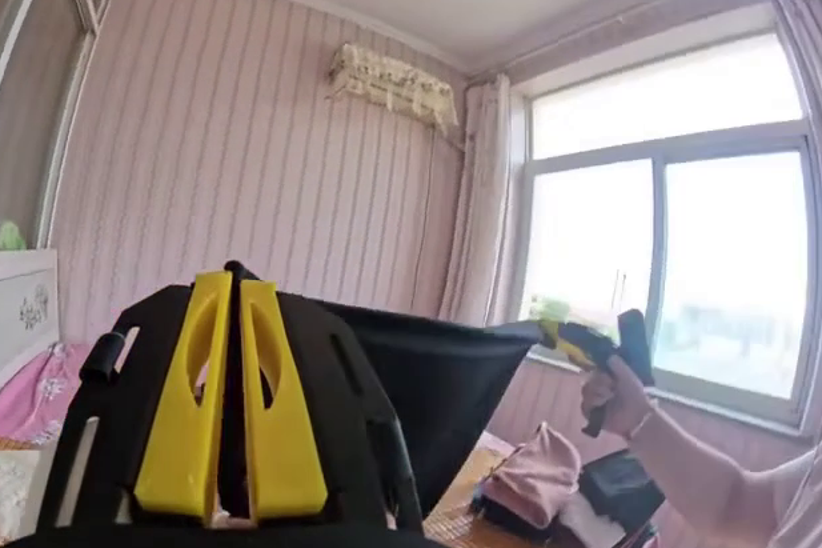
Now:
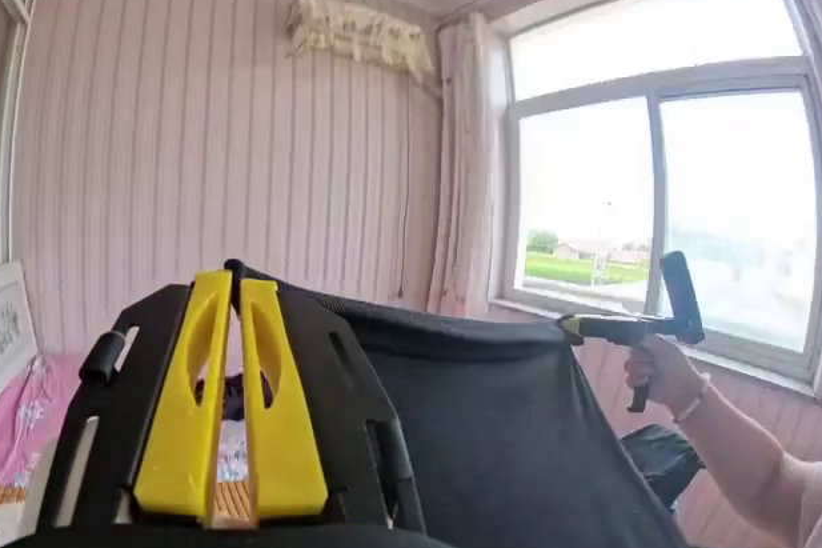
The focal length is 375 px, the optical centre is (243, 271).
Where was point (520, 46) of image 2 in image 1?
[541, 108]
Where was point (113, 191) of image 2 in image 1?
[154, 199]
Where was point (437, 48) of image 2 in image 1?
[464, 105]
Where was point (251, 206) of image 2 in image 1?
[277, 230]
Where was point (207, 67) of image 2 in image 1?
[253, 99]
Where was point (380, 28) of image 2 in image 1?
[413, 82]
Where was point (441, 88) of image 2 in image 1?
[464, 143]
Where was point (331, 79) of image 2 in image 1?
[363, 124]
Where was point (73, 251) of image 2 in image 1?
[109, 248]
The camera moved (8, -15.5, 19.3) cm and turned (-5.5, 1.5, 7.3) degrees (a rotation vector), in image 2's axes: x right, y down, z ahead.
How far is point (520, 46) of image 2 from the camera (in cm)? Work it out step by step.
In image 1: (541, 108)
Lens distortion: too large to triangulate
Depth ~ 262.1 cm
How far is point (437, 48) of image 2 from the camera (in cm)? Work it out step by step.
In image 1: (464, 105)
Lens distortion: too large to triangulate
Depth ~ 297.9 cm
